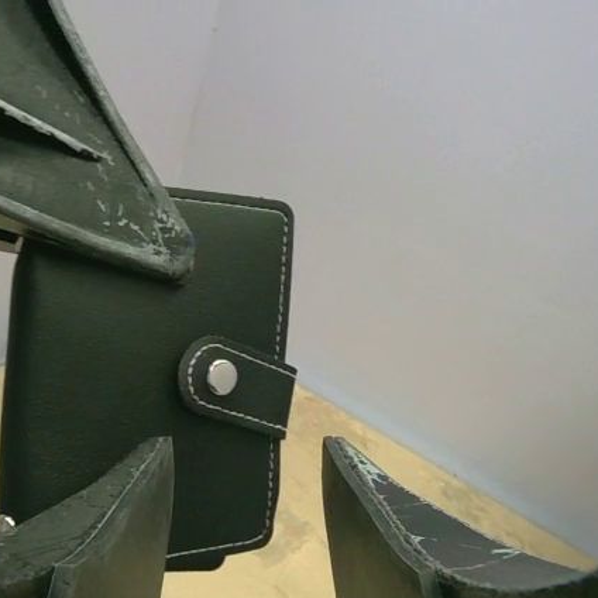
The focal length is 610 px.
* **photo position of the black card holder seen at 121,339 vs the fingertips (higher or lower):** Higher.
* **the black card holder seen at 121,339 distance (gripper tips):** 1.8 in.
